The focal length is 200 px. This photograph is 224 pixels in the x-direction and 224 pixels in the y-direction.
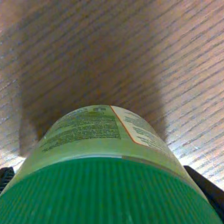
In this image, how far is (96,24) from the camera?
97mm

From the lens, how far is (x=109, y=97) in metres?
0.106

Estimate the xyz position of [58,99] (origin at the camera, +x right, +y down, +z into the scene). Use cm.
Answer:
(-2.8, -0.6, 10.4)

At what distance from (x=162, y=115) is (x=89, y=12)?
0.063 metres

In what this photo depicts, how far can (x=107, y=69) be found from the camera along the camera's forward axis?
102 millimetres

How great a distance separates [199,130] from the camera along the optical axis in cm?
11.2

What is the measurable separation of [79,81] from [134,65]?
2.9 centimetres

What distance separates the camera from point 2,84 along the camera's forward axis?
10.1cm

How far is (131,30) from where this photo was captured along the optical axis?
0.098m

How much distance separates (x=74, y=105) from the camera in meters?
0.105

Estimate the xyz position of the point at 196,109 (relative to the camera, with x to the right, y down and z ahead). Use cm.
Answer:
(4.5, -0.1, 10.9)

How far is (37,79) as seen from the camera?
10.2 cm

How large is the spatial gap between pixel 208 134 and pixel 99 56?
0.235ft

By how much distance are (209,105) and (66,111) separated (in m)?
0.075

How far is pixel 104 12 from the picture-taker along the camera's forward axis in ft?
0.314

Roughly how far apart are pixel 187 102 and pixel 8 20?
9.9cm

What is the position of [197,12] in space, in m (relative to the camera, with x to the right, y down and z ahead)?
(0.041, -0.047, 0.098)

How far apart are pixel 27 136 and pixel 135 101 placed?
0.062 m
